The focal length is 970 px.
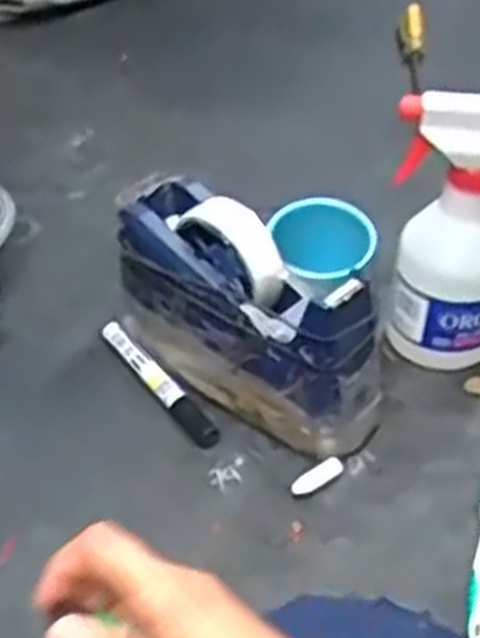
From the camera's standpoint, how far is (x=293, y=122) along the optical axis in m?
0.937

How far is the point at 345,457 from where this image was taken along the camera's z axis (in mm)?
637

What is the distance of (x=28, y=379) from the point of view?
0.682 m

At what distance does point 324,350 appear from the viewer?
1.928 feet

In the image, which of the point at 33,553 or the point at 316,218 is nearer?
the point at 33,553

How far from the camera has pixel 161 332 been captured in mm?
682

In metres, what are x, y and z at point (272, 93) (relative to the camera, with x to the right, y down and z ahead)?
(0.029, -0.210, 0.948)

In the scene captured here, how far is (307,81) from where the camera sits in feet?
3.103

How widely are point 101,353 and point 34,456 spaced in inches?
4.32

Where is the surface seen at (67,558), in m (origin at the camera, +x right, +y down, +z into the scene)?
(-0.068, 0.095, 0.374)

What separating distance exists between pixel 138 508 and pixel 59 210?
1.105ft

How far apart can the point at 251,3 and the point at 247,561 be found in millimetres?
807

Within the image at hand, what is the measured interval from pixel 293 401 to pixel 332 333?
62 millimetres

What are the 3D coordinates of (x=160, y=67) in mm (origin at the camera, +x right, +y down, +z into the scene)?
(-86, -267, 1075)

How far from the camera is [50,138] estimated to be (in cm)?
94.1

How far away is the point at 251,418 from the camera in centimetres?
65.0

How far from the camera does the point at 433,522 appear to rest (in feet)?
1.965

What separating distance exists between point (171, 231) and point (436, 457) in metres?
0.230

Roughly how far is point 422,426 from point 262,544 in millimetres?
145
